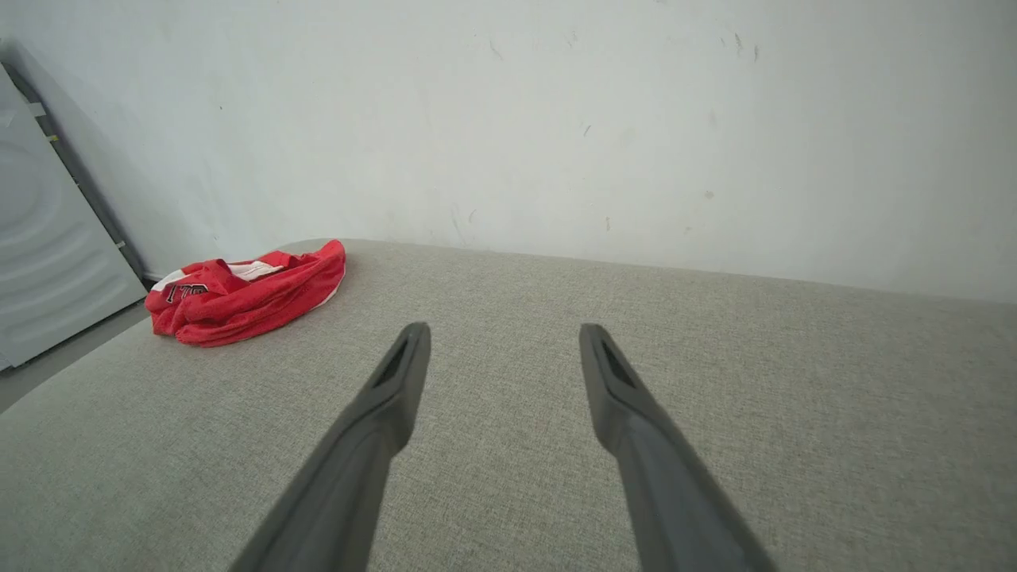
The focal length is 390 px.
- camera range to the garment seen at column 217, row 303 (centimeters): 35
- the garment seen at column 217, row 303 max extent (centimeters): 19
